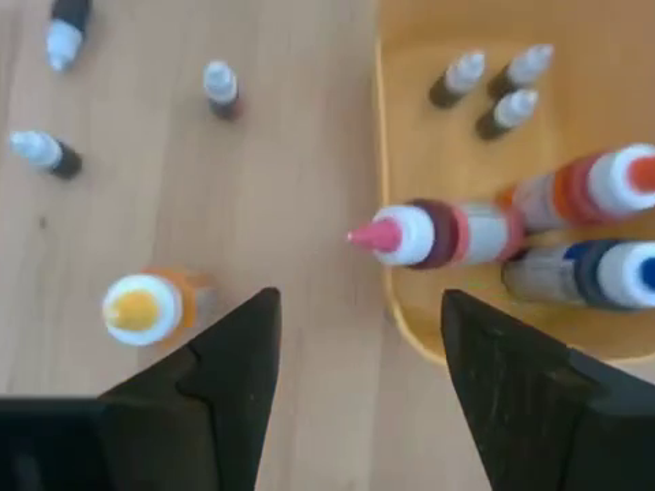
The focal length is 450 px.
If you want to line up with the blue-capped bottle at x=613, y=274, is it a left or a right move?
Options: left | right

right

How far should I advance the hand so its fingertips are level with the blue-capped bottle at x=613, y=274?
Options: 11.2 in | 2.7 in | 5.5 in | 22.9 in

2.7 in

